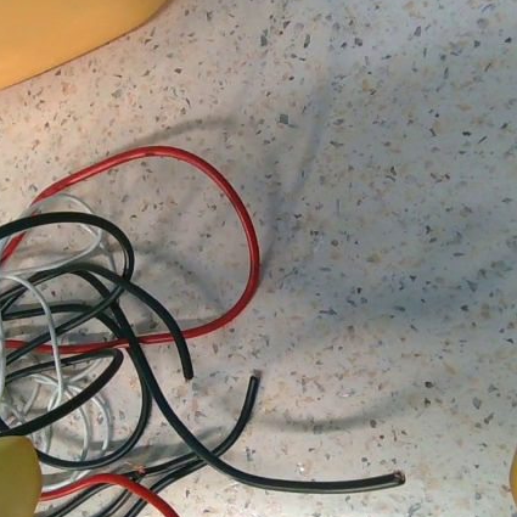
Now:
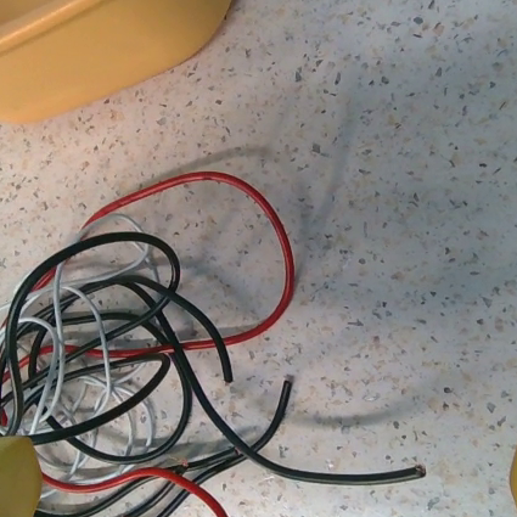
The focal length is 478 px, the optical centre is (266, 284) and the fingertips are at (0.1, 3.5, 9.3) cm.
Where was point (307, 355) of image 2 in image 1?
[275, 348]
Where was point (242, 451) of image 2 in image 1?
[203, 457]
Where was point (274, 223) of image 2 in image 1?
[235, 205]
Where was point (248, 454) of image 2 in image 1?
[209, 460]
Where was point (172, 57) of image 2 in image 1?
[126, 20]
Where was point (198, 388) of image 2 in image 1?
[156, 386]
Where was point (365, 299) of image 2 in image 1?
[338, 285]
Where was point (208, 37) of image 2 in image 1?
out of view
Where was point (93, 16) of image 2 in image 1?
out of view
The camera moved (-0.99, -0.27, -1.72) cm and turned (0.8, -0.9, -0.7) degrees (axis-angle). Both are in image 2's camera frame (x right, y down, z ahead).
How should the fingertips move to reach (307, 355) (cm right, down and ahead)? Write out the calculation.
Match in image 1: (275, 348)
Lens distortion: small
Corrected for the turn = (275, 348) rotated by (-0.8, 0.9, 0.7) degrees = (282, 355)
Shift in x = 282 - 307 = -25 px
Pixels from centre = 282 - 266 = 16 px
Depth = (focal length * move right - pixels from centre * move ahead) / shift = (478 * (-0.99) - 16 * (-1.72)) / (-25) = (-473.22 - (-27.52)) / (-25) = -445.7 / (-25) = 17.8 cm
Right of the camera = (x - centre x) * depth / focal length = (307 - 266) * 17.8 / 478 = 1.5 cm
Down from the camera = (y - centre y) * depth / focal length = (355 - 284) * 17.8 / 478 = 2.6 cm
Offset = (right, down, depth) - fingertips = (1.5, 2.6, 17.8) - (0.1, 3.5, 9.3) = (1.4, -0.9, 8.5) cm
Is that point where the fingertips would close? no
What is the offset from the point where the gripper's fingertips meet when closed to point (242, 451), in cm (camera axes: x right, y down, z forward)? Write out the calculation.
Match in image 1: (203, 457)
Lens distortion: small
Corrected for the turn = (203, 457) rotated by (-0.8, 0.9, 0.7) degrees = (208, 463)
Shift in x = 208 - 242 = -34 px
Pixels from centre = 208 - 266 = -58 px
Depth = (focal length * move right - pixels from centre * move ahead) / shift = (478 * (-0.99) - (-58) * (-1.72)) / (-34) = (-473.22 - 99.76) / (-34) = -572.98 / (-34) = 16.9 cm
Right of the camera = (x - centre x) * depth / focal length = (242 - 266) * 16.9 / 478 = -0.8 cm
Down from the camera = (y - centre y) * depth / focal length = (451 - 284) * 16.9 / 478 = 5.9 cm
Offset = (right, down, depth) - fingertips = (-0.8, 5.9, 16.9) - (0.1, 3.5, 9.3) = (-0.9, 2.4, 7.6) cm
Is that point where the fingertips would close? no
